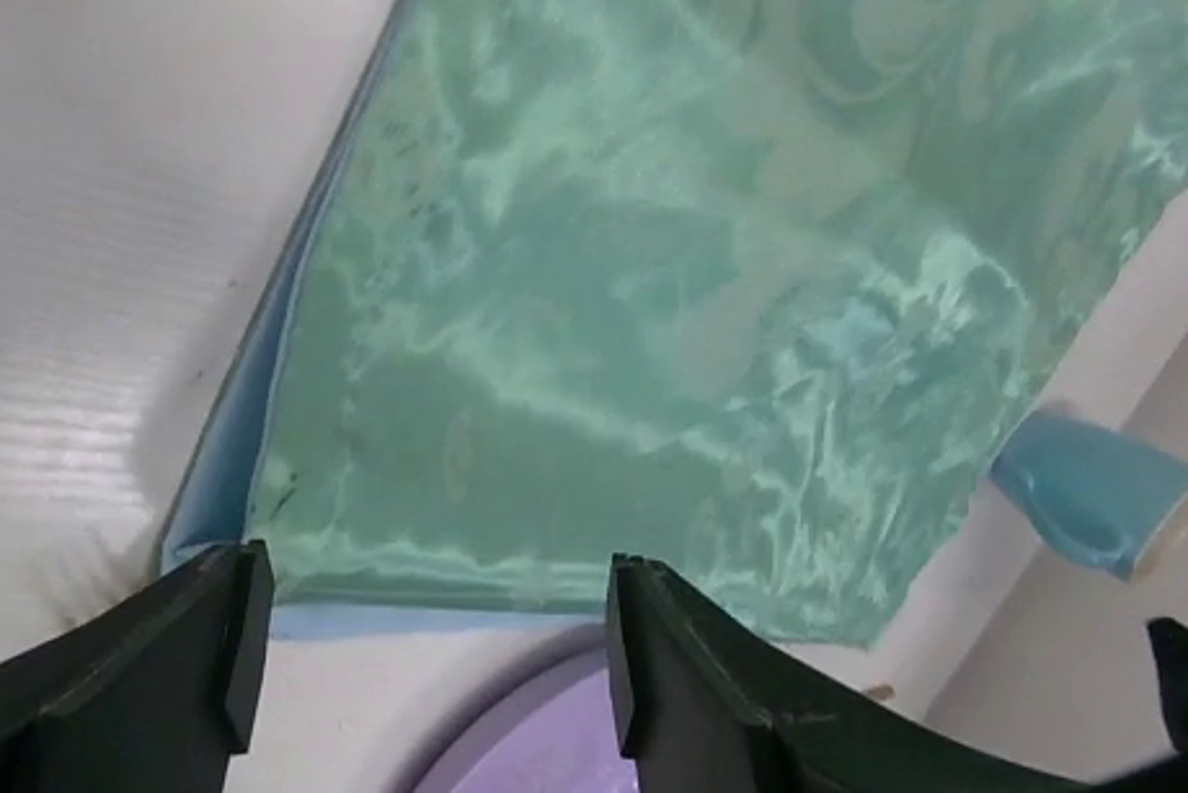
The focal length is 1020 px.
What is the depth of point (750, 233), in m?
0.361
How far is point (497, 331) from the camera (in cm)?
31.3
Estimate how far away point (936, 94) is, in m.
0.388
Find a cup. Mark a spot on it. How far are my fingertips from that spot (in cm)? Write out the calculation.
Where the fingertips would meet: pixel (431, 575), depth ≈ 14.9 cm
Cup: pixel (1111, 502), depth ≈ 60.9 cm
Forward = object depth - fingertip depth = 60.9 - 14.9 = 46.0 cm
Right of the fingertips ≈ 39.3 cm
Down from the fingertips ≈ 0.8 cm
Straight-line distance = sqrt(forward^2 + right^2 + down^2) = sqrt(46.0^2 + 39.3^2 + 0.8^2) = 60.5 cm
